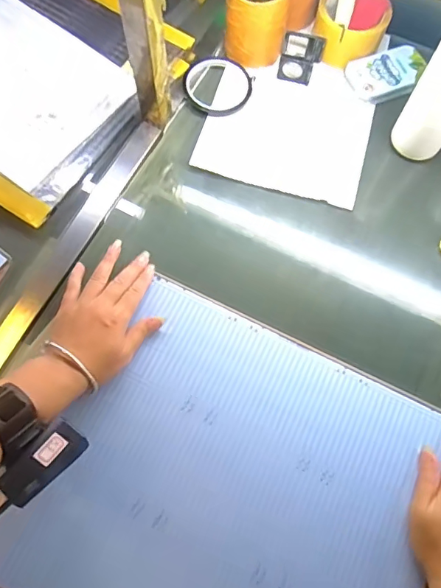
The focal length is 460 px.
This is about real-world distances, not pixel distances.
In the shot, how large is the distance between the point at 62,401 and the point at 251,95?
0.454 m

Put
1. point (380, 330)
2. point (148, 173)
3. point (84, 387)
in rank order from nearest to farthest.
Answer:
point (84, 387)
point (380, 330)
point (148, 173)

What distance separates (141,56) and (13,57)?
266mm

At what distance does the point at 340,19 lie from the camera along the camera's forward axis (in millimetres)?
622

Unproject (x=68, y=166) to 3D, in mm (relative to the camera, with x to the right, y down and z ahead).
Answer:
(-187, -157, 568)

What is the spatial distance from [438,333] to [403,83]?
33.2cm

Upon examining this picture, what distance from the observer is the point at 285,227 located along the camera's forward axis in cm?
56.0

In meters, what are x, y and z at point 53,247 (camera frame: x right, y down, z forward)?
(-0.197, -0.055, 0.544)

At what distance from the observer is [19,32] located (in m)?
0.645

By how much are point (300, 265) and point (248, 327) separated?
0.328ft

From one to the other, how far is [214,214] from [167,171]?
0.087 meters

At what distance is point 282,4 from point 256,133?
0.151 metres

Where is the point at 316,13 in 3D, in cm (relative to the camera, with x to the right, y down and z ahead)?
(13.0, -38.1, 62.6)

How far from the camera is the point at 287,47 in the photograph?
63.3 cm

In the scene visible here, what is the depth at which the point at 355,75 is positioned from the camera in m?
0.613

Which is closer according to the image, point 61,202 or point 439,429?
point 439,429

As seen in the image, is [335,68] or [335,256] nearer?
[335,256]

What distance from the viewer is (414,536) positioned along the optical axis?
44.0cm

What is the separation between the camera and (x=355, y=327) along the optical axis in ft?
1.724

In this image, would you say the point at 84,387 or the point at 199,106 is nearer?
the point at 84,387

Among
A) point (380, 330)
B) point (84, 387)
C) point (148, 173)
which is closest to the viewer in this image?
point (84, 387)

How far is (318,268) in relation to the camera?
544 mm

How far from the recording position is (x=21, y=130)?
0.668 m
